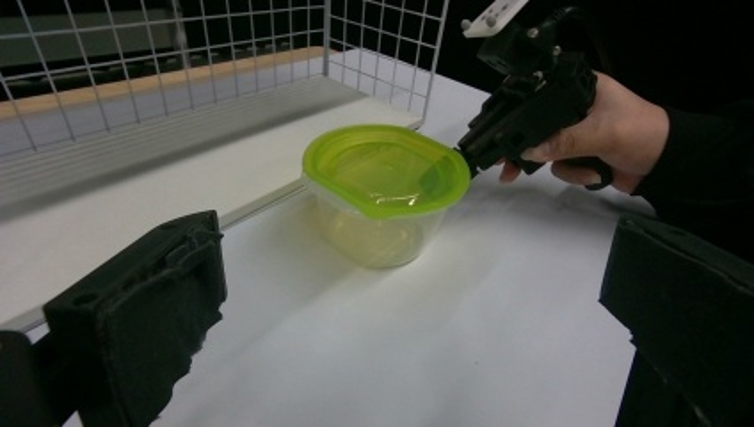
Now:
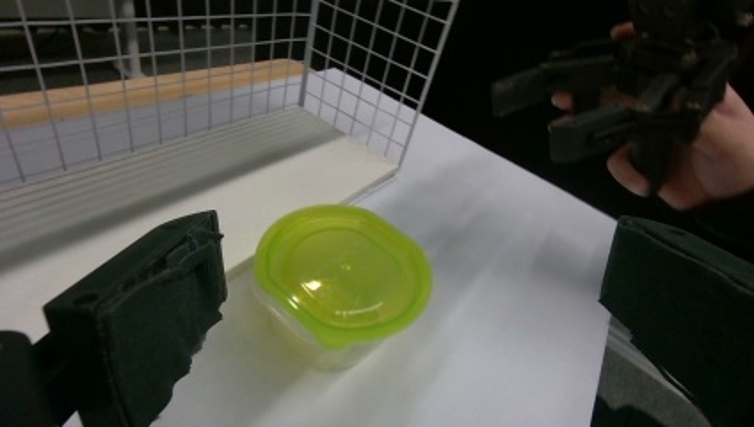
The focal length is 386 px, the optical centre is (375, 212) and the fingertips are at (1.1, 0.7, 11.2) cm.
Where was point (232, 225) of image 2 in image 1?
[260, 166]
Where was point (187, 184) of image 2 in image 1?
[216, 137]
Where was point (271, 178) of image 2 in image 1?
[296, 130]
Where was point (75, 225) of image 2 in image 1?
[114, 170]
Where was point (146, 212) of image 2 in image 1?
[178, 159]
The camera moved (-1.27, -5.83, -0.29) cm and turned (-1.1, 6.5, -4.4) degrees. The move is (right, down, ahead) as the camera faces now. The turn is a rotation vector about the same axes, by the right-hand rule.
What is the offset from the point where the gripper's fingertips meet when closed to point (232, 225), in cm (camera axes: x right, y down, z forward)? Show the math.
In image 1: (260, 166)
Lens distortion: small
With the camera's turn undone = (260, 166) rotated by (1.1, -6.5, 4.4) degrees = (214, 146)
Shift in y = 146 - 225 = -79 px
Pixels from centre = 146 - 212 = -66 px
Depth = (focal length * move down - pixels from centre * move ahead) / shift = (386 * (-5.83) - (-66) * (-0.29)) / (-79) = (-2250.38 - 19.14) / (-79) = -2269.52 / (-79) = 28.7 cm
Right of the camera = (x - centre x) * depth / focal length = (232 - 375) * 28.7 / 386 = -10.6 cm
Down from the camera = (y - centre y) * depth / focal length = (225 - 212) * 28.7 / 386 = 1.0 cm
From the fingertips = (right, down, depth) - fingertips = (-10.6, 1.0, 28.7) - (1.1, 0.7, 11.2) = (-11.7, 0.3, 17.5) cm
Would closing now pinch that exact spot? no
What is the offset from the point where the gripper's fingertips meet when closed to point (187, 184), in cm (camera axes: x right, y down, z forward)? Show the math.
In image 1: (216, 137)
Lens distortion: small
With the camera's turn undone = (216, 137) rotated by (1.1, -6.5, 4.4) degrees = (168, 110)
Shift in y = 110 - 184 = -74 px
Pixels from centre = 110 - 212 = -102 px
Depth = (focal length * move down - pixels from centre * move ahead) / shift = (386 * (-5.83) - (-102) * (-0.29)) / (-74) = (-2250.38 - 29.58) / (-74) = -2279.96 / (-74) = 30.8 cm
Right of the camera = (x - centre x) * depth / focal length = (187 - 375) * 30.8 / 386 = -15.0 cm
Down from the camera = (y - centre y) * depth / focal length = (184 - 212) * 30.8 / 386 = -2.2 cm
From the fingertips = (right, down, depth) - fingertips = (-15.0, -2.2, 30.8) - (1.1, 0.7, 11.2) = (-16.1, -2.9, 19.6) cm
Would closing now pinch that exact spot? no
